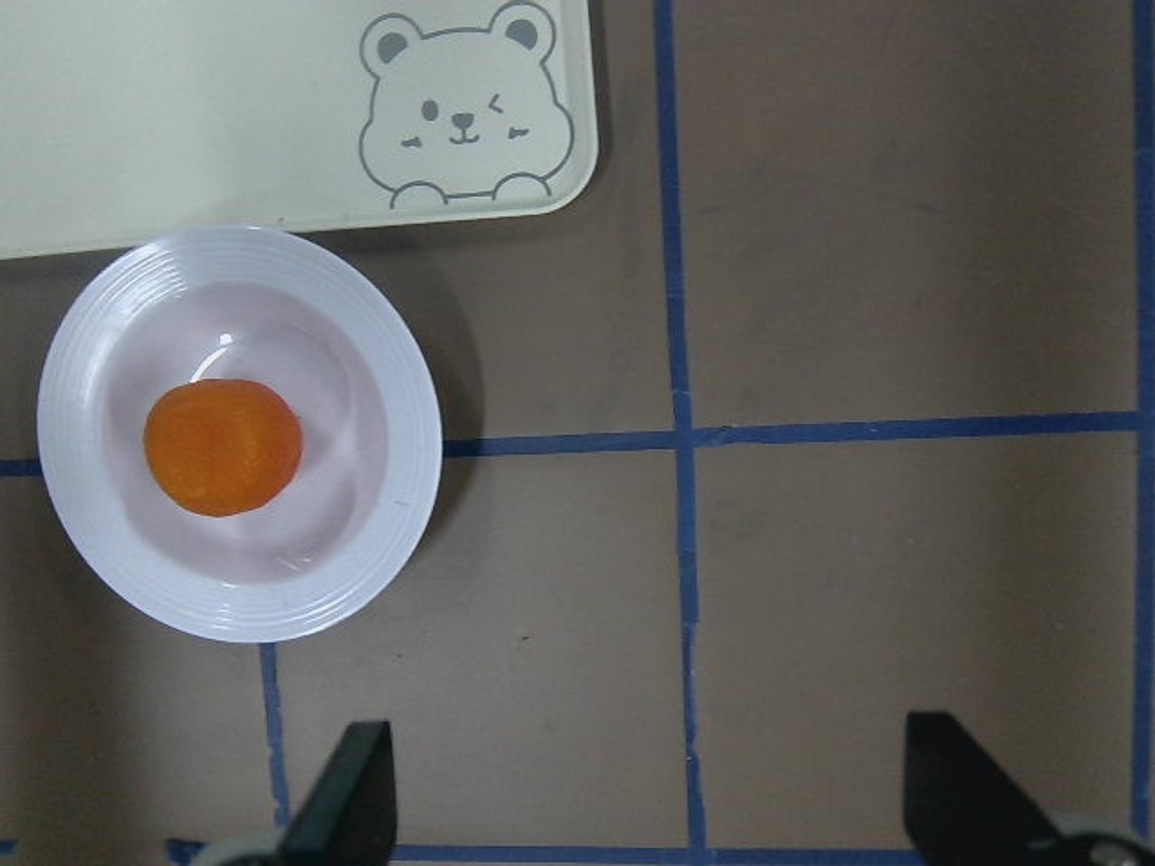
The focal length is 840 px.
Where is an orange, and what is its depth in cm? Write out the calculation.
Pixel: (222, 437)
Edge pixels: (222, 379), (222, 515)
Size in the image = 515 - 379 = 136 px
Actual size ≈ 6.8 cm
Depth = focal length · actual size / size in the image = 840 · 6.8 / 136 = 42.0 cm
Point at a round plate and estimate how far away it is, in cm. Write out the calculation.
Pixel: (226, 302)
Edge pixels: (240, 228), (240, 641)
Size in the image = 641 - 228 = 413 px
Actual size ≈ 22.2 cm
Depth = focal length · actual size / size in the image = 840 · 22.2 / 413 = 45.2 cm
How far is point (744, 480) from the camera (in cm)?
45.6
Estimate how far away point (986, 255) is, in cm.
43.2
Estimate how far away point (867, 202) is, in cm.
43.5
